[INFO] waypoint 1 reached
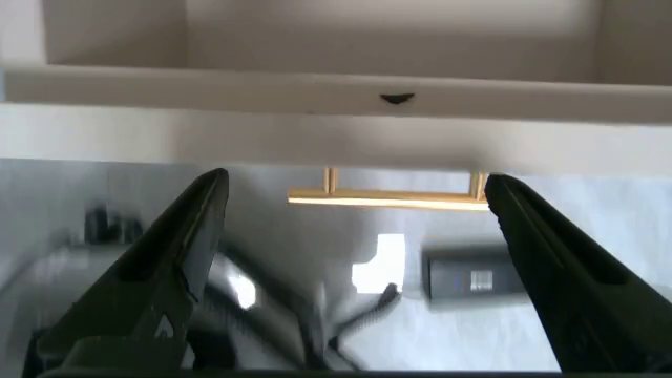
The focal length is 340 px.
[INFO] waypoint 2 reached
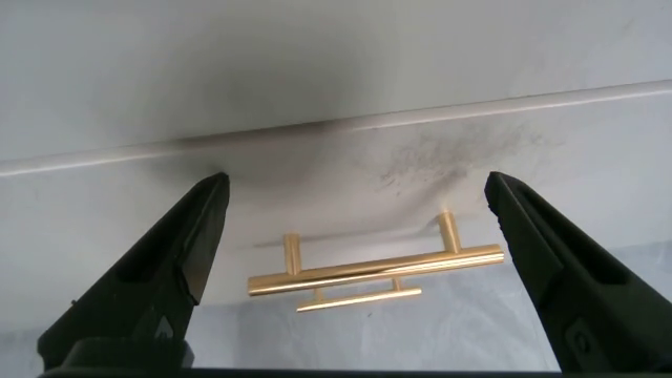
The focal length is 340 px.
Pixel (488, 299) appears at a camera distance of 0.65 metres.
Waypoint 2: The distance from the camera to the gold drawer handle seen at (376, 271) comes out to 0.22 metres.
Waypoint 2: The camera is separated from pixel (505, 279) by 0.66 metres.
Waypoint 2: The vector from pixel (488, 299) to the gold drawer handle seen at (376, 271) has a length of 0.53 metres.
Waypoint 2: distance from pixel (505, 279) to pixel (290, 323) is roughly 0.42 metres
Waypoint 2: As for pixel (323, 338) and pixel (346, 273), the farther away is pixel (323, 338).
